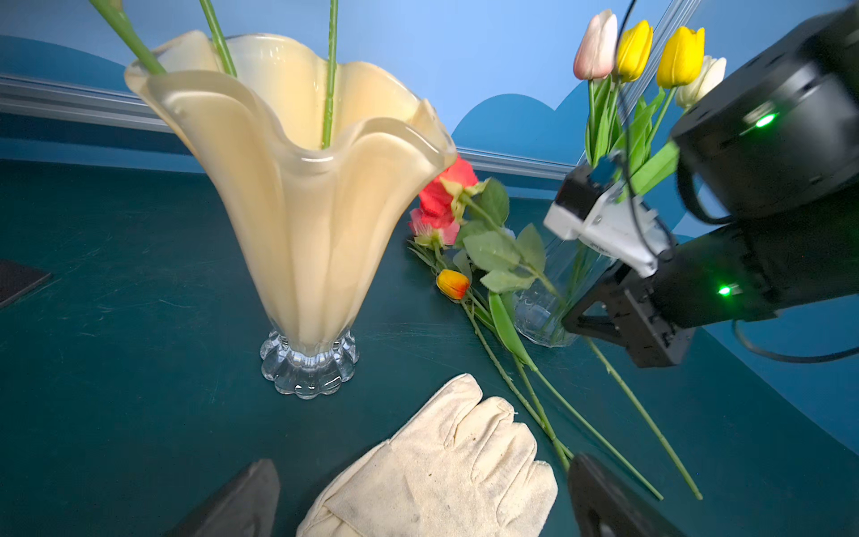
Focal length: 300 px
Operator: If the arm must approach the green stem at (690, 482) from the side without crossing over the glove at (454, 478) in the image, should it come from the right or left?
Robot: right
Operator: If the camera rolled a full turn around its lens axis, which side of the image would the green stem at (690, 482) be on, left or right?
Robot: right
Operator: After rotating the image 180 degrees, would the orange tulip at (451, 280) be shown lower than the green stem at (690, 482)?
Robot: yes
